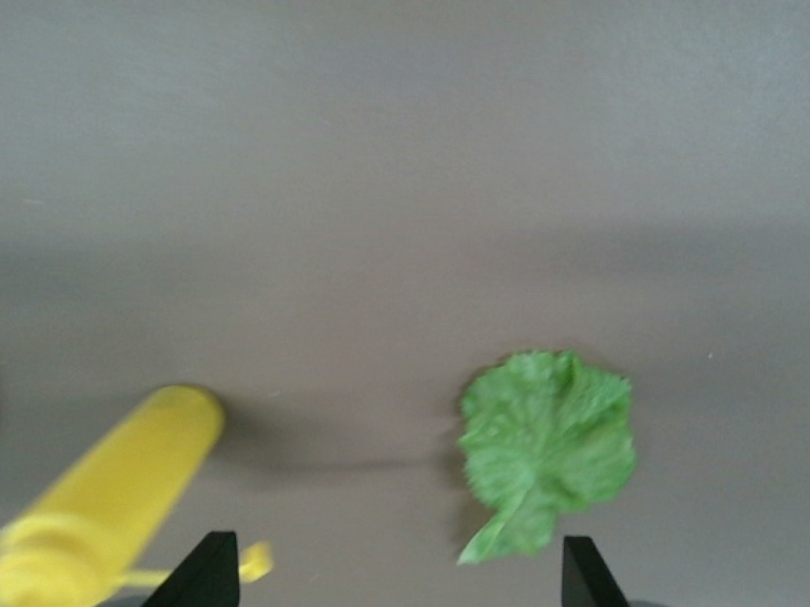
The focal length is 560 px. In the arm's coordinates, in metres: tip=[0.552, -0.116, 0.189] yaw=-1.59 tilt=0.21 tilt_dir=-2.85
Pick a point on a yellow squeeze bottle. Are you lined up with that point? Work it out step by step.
Yellow squeeze bottle: at (63, 557)
Going straight down, the gripper lands at: (400, 348)
Offset right in the picture ≈ -0.129 m
Offset up in the picture ≈ -0.030 m
Picture right, in the arm's axes = (cos(yaw), sin(yaw)) = (cos(-1.59), sin(-1.59)) = (-0.019, -1.000)
Picture up, in the arm's axes = (-sin(yaw), cos(yaw)) = (1.000, -0.019)
Move = offset right × picture right + offset up × picture up = -0.129 × (-0.019, -1.000) + (-0.030) × (1.000, -0.019) = (-0.028, 0.130) m
New position = tip + move = (0.552, -0.116) + (-0.028, 0.130) = (0.524, 0.014) m
Length of the move = √((-0.028)² + 0.130²) = 0.133 m
Lined up (within 0.02 m)? 0.133 ≥ 0.02, so no
